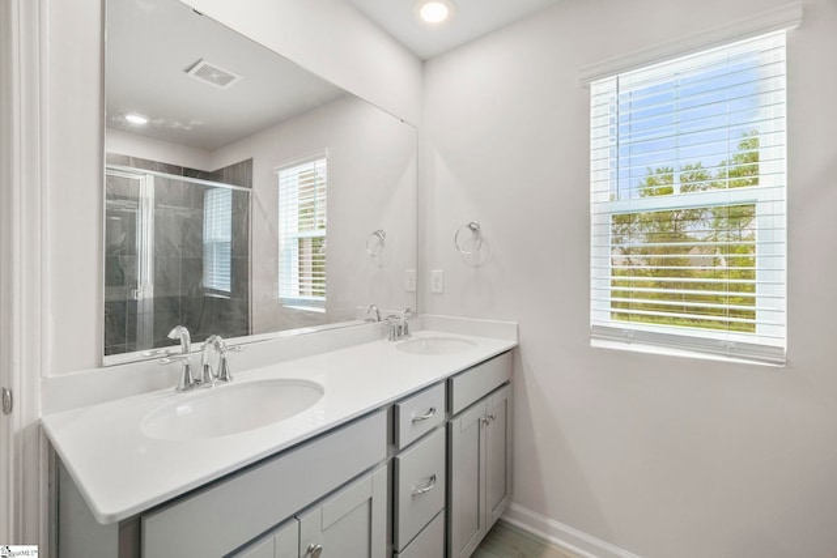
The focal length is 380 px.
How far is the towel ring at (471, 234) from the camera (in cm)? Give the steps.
Opposite edges: (469, 221), (469, 255)
Real span: about 17.8 cm
Span in pixels = 255 - 221 = 34 px
Depth = focal length * real span / span in pixels = 380 * 17.8 / 34 = 198.9 cm
